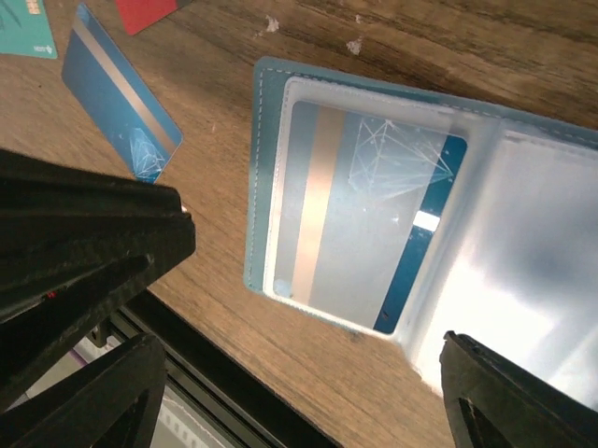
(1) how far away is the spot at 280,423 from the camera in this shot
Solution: Approx. 24.8 cm
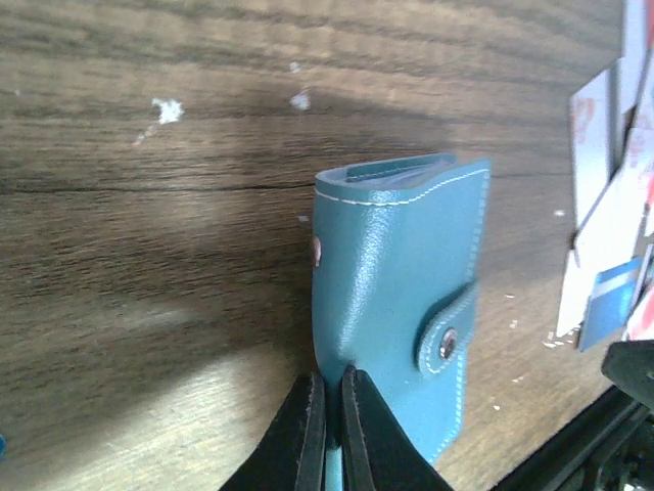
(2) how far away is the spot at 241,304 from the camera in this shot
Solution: Approx. 10.5 cm
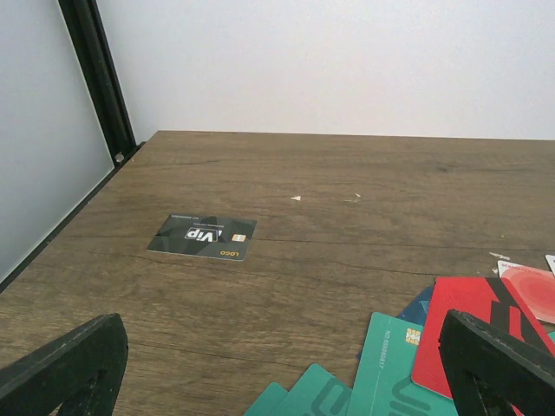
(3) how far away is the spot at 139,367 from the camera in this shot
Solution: Approx. 20.1 cm
